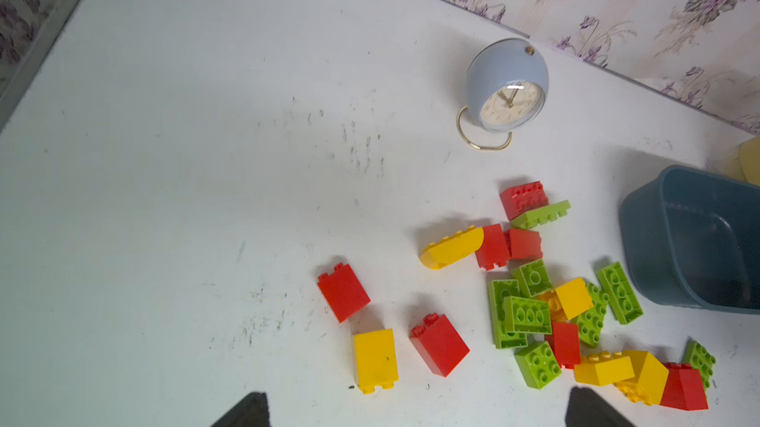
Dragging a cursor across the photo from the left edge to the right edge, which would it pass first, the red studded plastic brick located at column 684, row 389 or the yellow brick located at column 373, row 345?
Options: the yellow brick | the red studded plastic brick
the yellow brick
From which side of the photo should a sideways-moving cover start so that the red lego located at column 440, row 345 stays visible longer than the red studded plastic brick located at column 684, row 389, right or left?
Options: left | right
right
